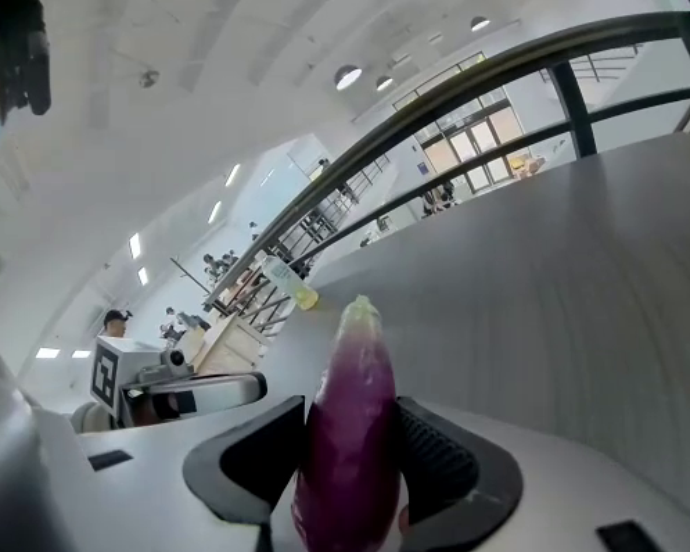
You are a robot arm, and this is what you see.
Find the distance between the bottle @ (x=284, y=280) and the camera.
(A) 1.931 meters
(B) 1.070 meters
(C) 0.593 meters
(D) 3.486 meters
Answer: C
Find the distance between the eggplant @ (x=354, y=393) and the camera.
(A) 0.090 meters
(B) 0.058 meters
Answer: A
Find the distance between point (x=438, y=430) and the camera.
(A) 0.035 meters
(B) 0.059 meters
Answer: B
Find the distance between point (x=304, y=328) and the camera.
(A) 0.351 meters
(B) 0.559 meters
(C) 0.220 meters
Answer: B
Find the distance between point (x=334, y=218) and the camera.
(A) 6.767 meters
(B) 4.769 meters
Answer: B
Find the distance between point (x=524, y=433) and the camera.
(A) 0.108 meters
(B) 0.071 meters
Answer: A
